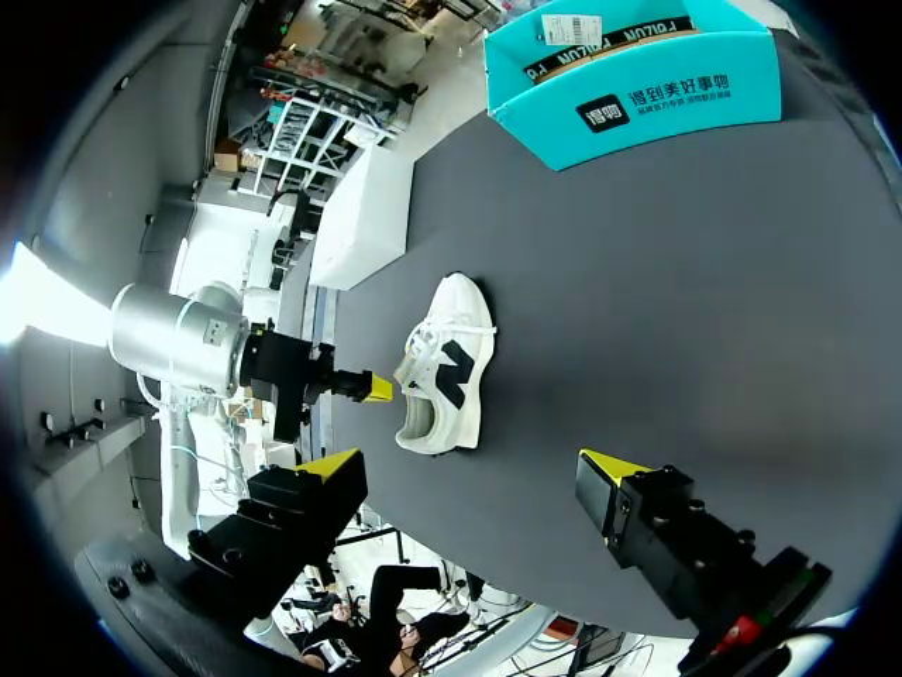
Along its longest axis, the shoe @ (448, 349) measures 283mm.
